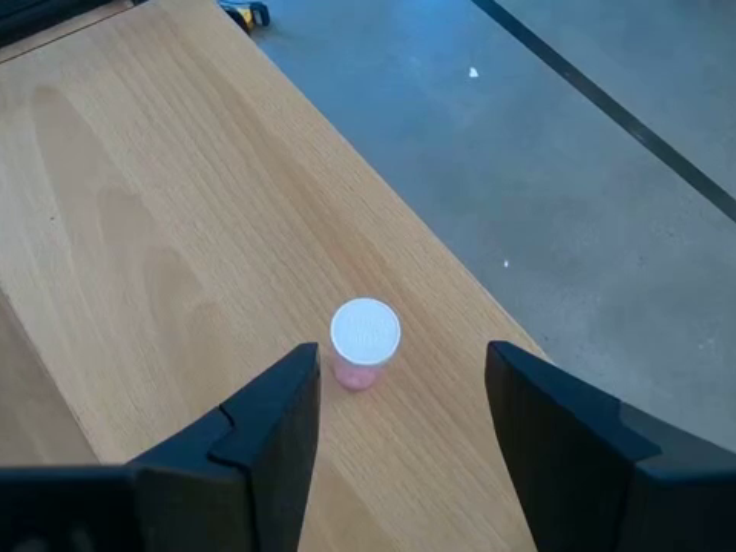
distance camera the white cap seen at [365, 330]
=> About 18.5 centimeters.
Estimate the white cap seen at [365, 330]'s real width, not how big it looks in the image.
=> roughly 2.5 centimeters
